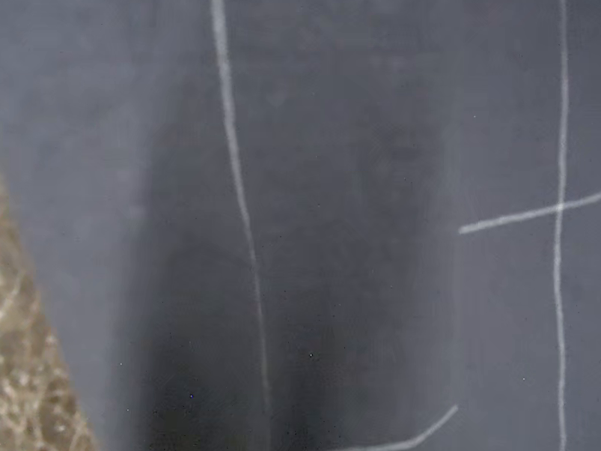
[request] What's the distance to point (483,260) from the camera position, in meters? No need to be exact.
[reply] 0.11
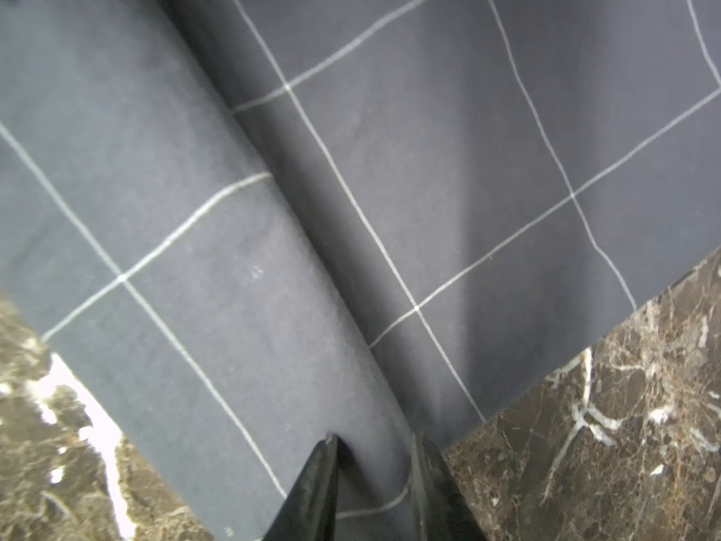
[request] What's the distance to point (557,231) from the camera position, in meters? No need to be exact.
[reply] 0.13
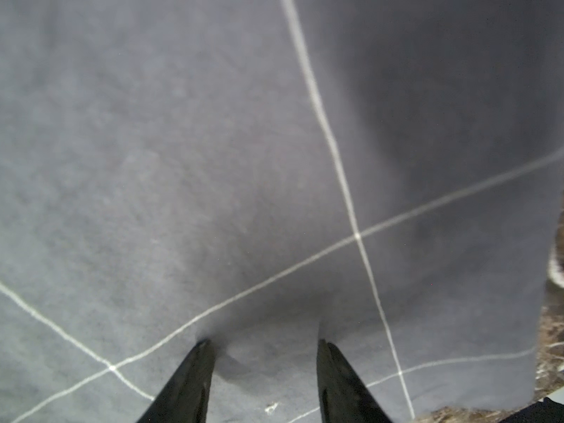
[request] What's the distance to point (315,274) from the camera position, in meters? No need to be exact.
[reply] 0.09
